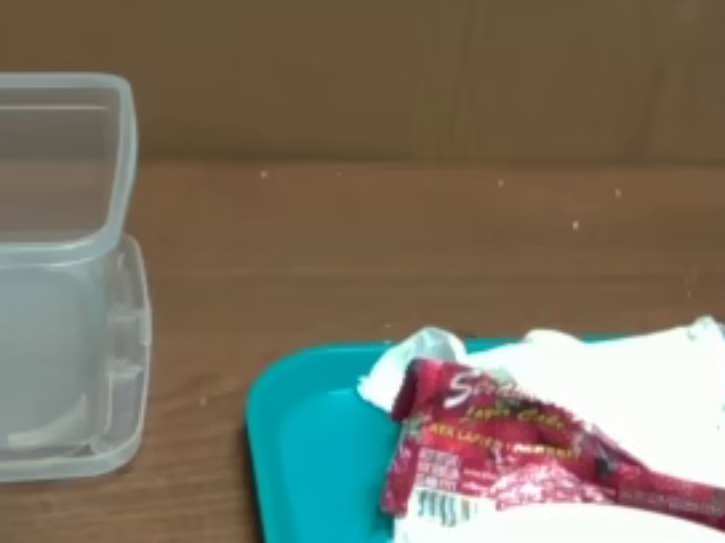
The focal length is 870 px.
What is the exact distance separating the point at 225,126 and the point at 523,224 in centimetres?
21.1

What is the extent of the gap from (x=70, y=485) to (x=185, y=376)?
0.276 ft

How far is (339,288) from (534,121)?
0.239 meters

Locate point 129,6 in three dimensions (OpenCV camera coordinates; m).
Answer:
(-0.150, -0.170, 0.542)

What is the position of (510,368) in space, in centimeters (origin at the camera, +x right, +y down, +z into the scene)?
(5.6, 3.8, 34.9)

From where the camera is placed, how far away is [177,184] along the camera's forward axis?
1.885ft

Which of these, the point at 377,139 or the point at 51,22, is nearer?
the point at 51,22

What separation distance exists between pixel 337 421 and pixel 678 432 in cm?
13.3

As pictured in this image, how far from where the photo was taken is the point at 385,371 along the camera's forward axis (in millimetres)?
392

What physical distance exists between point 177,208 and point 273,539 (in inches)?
11.57

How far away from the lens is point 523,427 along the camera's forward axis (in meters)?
0.329

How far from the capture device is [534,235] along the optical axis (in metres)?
0.551

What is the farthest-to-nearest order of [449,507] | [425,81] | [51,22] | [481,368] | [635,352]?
[425,81] → [51,22] → [635,352] → [481,368] → [449,507]

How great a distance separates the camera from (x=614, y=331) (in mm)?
465

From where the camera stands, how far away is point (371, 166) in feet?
2.056

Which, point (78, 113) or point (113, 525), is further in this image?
point (78, 113)

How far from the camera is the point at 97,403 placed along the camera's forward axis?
0.331 meters

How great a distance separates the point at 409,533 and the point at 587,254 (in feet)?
0.891

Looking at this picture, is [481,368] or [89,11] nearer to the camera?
[481,368]

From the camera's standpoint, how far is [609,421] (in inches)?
13.03

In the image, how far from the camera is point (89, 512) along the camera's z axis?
0.314 meters

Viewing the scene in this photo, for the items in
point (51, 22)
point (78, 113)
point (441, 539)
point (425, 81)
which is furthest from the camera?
point (425, 81)

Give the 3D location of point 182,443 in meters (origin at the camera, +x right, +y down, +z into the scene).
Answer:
(-0.076, 0.072, 0.355)
